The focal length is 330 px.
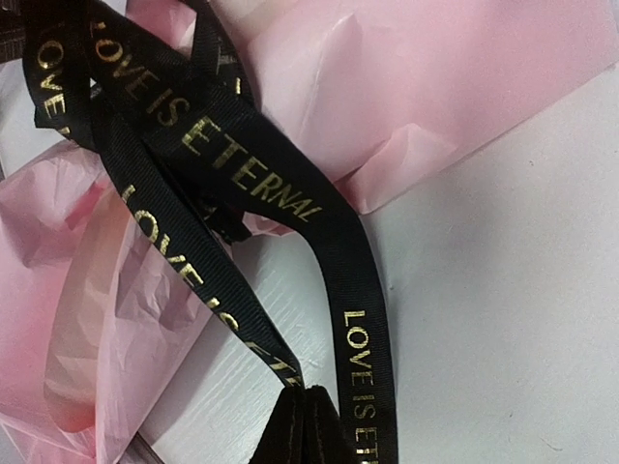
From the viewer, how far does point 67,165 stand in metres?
0.096

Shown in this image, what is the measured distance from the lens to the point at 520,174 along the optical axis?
0.133 meters

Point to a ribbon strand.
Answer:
(243, 185)

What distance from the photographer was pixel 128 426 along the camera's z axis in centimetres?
10.6

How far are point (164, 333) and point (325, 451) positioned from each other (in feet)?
0.234

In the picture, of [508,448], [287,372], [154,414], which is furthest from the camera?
[154,414]

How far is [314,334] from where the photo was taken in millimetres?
143

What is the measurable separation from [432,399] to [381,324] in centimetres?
4.2

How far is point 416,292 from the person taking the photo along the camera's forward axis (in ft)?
0.446

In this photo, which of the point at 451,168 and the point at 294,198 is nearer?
the point at 294,198

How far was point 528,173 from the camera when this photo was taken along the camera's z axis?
0.132m

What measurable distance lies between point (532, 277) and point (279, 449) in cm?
12.6

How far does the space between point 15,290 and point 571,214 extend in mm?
237

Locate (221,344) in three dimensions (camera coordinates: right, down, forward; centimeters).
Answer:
(-3.9, 5.4, 15.2)

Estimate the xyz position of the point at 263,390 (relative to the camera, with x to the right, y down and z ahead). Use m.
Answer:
(-0.018, 0.074, 0.144)

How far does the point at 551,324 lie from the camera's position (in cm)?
11.6

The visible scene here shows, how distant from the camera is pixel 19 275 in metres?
0.090

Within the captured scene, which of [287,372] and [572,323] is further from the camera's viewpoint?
[572,323]
